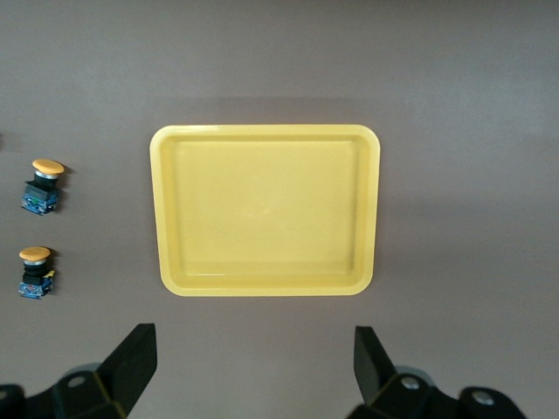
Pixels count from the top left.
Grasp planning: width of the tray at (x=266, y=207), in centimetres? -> 33.1 centimetres
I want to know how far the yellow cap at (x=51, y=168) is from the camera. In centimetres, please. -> 49.3 centimetres
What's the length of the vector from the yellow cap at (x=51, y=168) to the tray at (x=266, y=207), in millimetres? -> 324 millimetres
